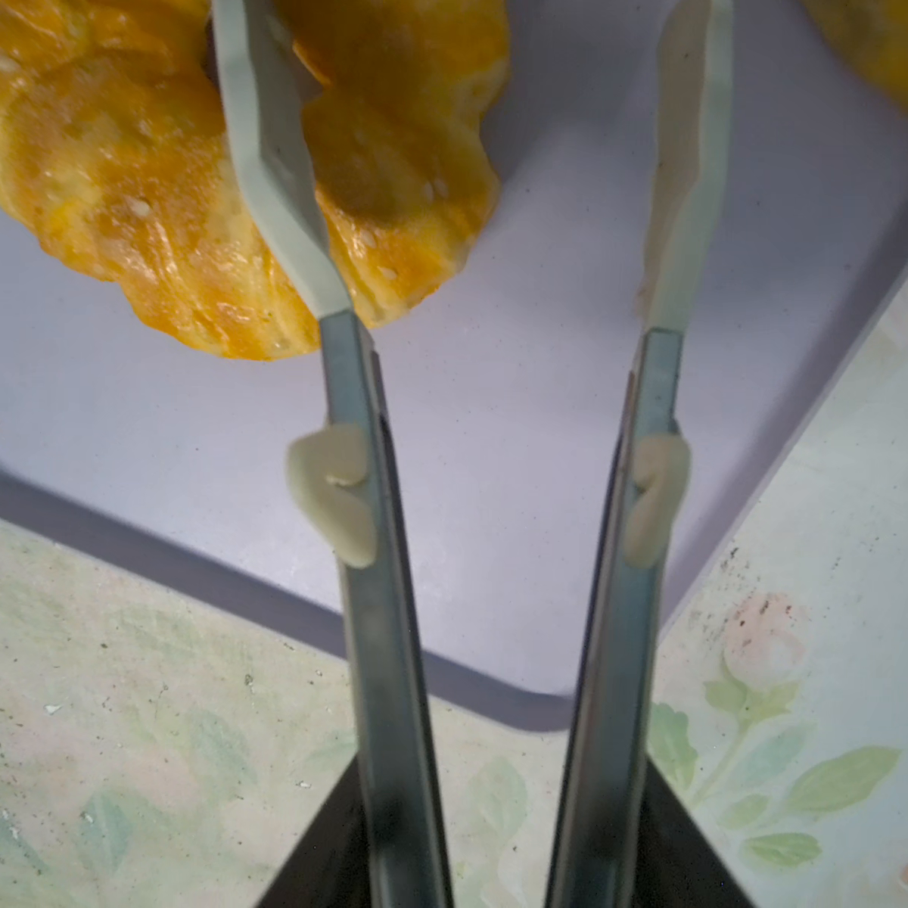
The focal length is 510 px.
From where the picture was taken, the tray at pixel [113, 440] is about 0.18 m away.
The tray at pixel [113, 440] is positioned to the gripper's left.
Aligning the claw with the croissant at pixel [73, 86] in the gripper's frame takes 0.08 m to the left and 0.11 m up.
